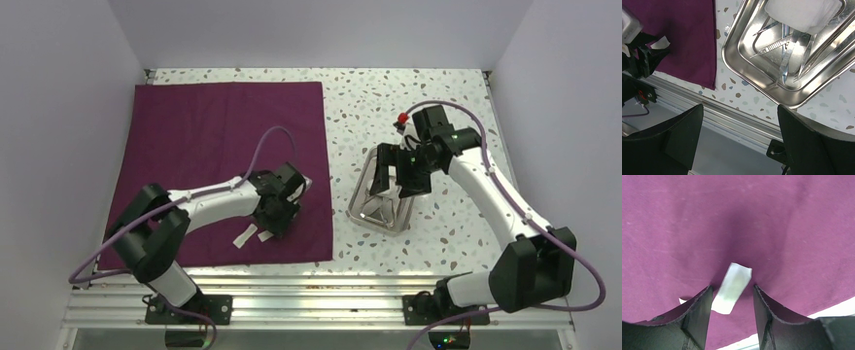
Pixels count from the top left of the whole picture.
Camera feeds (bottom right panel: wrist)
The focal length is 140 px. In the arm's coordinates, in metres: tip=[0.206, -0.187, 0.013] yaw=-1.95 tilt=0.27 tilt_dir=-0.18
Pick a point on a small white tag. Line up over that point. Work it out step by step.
Small white tag: at (731, 287)
Where the gripper would land: (733, 287)
Offset right in the picture ~ -0.001 m
Offset up in the picture ~ 0.000 m
Picture right, in the arm's axes = (cos(yaw), sin(yaw)) = (cos(-1.95), sin(-1.95)) = (-0.370, -0.929)
Picture up, in the arm's axes = (-sin(yaw), cos(yaw)) = (0.929, -0.370)
Move = offset right * picture right + offset up * picture up = -0.001 * (-0.370, -0.929) + 0.000 * (0.929, -0.370) = (0.000, 0.001) m
Target = tip + move = (0.206, -0.187) + (0.000, 0.001) = (0.206, -0.186) m
Distance to move = sqrt(0.000**2 + 0.001**2) = 0.001 m
Already lined up (within 0.02 m)? 0.001 < 0.02, so yes
